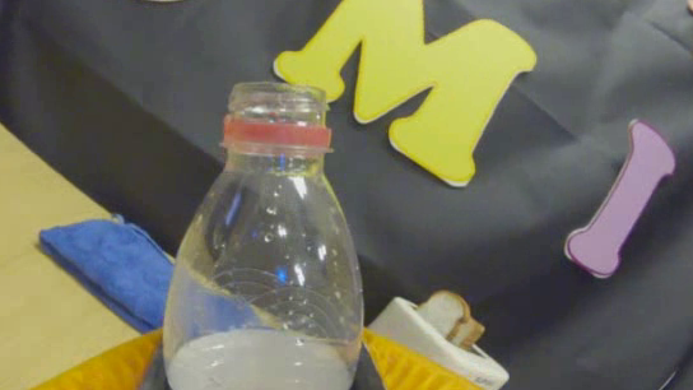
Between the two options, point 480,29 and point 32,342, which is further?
point 480,29

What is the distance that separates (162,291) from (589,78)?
77.3 cm

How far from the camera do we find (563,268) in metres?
0.61

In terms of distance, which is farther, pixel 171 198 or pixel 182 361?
pixel 171 198

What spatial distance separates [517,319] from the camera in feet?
2.07

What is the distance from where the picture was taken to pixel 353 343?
11.4 cm

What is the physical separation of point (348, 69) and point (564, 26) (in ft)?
1.48

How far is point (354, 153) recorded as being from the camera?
0.60 metres

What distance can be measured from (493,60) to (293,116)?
615mm

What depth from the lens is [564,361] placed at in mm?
616

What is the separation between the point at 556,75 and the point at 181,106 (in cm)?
63.8

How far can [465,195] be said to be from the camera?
2.006 ft

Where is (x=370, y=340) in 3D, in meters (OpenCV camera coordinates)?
(0.010, 0.057, 0.134)

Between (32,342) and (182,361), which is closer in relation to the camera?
(182,361)

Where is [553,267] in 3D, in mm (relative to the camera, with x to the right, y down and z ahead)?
(350, 142, 613)

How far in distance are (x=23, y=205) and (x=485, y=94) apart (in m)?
0.70

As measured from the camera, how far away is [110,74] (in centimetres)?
56.4

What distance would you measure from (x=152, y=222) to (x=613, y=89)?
2.819 feet

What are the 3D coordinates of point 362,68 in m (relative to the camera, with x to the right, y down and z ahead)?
(0.030, -0.221, 0.607)

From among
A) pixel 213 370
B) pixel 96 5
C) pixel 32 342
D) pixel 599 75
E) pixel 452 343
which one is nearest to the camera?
pixel 213 370

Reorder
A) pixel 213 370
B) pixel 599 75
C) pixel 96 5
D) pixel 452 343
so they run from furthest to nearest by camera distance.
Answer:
pixel 599 75 → pixel 96 5 → pixel 452 343 → pixel 213 370

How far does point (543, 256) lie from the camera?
612 millimetres

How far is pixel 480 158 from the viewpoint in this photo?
614 millimetres
